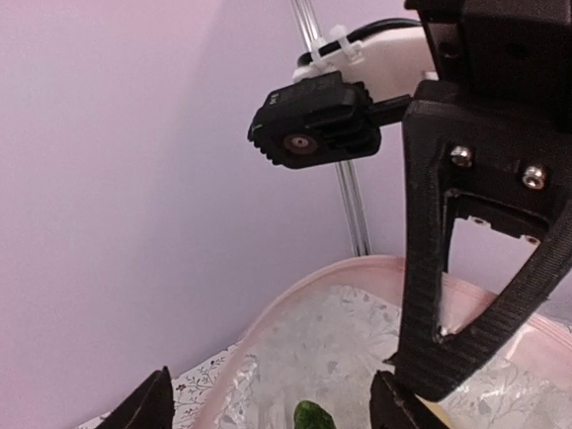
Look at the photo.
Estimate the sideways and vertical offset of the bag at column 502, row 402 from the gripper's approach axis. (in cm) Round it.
right: 30 centimeters, down: 27 centimeters
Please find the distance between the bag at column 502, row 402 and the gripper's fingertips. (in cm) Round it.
roughly 43 centimeters
